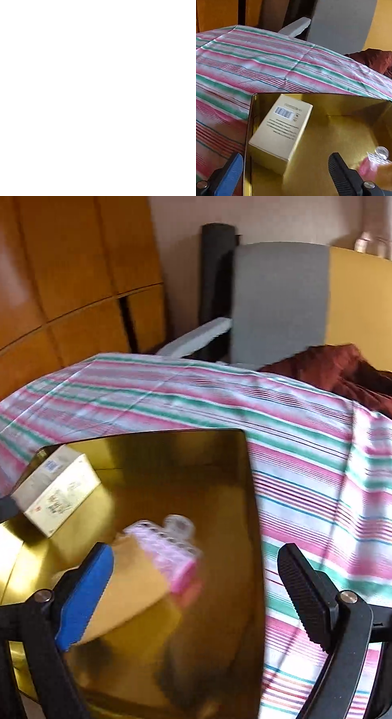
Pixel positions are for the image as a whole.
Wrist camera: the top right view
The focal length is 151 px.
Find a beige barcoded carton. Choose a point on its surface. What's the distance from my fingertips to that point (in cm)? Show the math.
Where the fingertips would meet: pixel (285, 153), depth ≈ 13.1 cm
Beige barcoded carton: pixel (282, 134), depth ≈ 18.0 cm
Forward = object depth - fingertip depth = 18.0 - 13.1 = 4.9 cm
Right of the fingertips ≈ -0.4 cm
Down from the fingertips ≈ -1.1 cm
Total distance = √(forward² + right² + down²) = √(4.9² + (-0.4)² + (-1.1)²) = 5.0 cm
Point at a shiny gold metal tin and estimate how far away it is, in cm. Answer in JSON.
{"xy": [309, 195], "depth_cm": 17.9}
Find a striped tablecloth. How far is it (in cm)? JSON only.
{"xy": [203, 80], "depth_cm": 30.7}
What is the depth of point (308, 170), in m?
0.20
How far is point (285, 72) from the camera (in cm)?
35.7
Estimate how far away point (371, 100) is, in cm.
25.4
